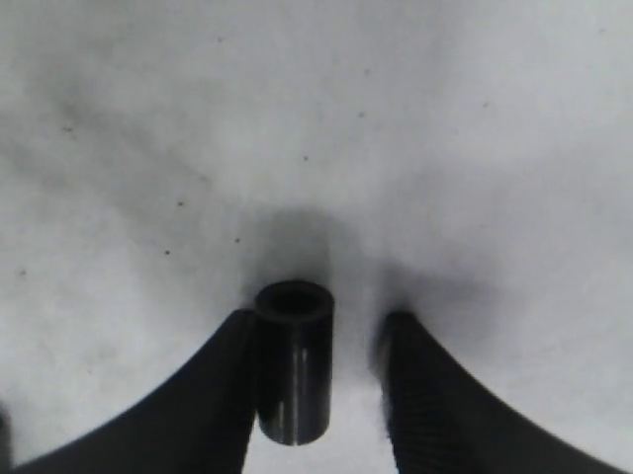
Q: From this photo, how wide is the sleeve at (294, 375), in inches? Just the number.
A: 0.6
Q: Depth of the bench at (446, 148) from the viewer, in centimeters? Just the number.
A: 9.2
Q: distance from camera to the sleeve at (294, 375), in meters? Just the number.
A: 0.095
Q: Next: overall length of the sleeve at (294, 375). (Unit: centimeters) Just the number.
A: 3.3
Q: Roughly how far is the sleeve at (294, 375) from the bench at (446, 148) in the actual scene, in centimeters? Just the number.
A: 5.3
